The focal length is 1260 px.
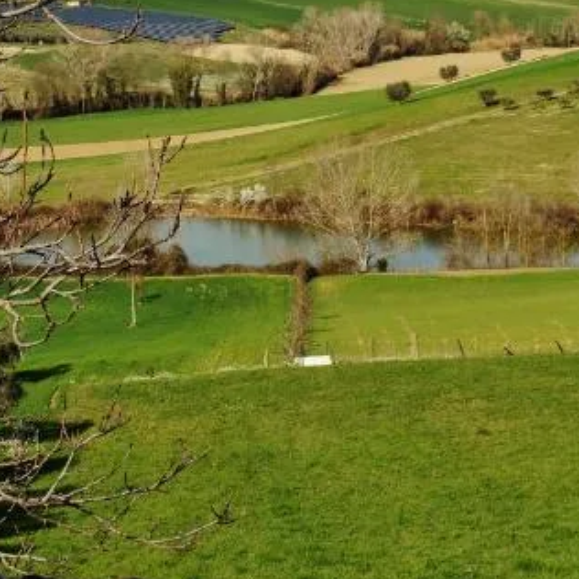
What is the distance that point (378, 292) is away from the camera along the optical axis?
51207 mm

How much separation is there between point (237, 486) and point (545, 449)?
25.4ft

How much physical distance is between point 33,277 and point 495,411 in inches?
1152

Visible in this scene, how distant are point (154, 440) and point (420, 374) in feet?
30.0

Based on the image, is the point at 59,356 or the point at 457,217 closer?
the point at 59,356

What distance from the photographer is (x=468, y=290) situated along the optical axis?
2012 inches

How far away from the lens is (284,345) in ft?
144

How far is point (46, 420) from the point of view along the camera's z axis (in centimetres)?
3627

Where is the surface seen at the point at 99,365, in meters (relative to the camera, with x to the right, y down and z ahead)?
(-6.45, 2.57, 43.18)

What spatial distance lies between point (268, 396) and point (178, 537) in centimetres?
2981

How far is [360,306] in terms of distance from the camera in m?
49.1

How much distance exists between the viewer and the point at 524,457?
1222 inches

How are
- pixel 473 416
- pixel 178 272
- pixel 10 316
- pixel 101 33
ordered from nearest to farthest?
pixel 10 316 → pixel 101 33 → pixel 473 416 → pixel 178 272

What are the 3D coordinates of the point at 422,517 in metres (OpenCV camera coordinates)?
(2.84, 4.86, 27.11)

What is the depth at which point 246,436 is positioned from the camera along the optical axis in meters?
34.0

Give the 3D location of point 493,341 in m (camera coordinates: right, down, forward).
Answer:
(6.88, 1.75, 42.33)

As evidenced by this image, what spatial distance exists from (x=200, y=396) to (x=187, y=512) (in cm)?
948

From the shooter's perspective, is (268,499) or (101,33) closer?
(101,33)

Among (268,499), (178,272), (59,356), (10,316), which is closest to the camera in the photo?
(10,316)

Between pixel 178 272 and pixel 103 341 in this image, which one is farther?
pixel 178 272

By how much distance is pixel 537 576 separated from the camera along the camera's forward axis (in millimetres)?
23192

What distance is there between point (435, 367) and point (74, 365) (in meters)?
12.7

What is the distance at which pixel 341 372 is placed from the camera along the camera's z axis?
129 feet
